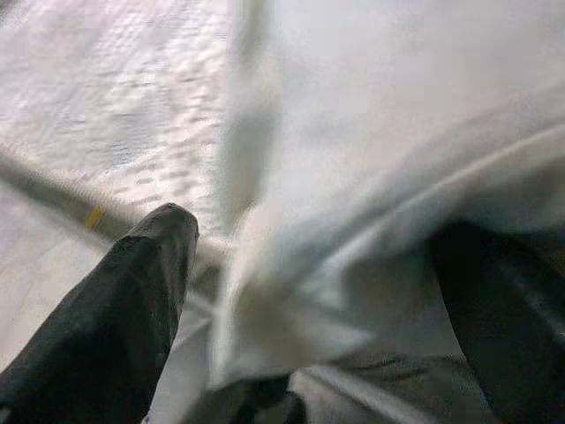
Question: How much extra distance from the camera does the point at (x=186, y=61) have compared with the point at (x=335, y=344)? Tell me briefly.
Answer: 25.6 cm.

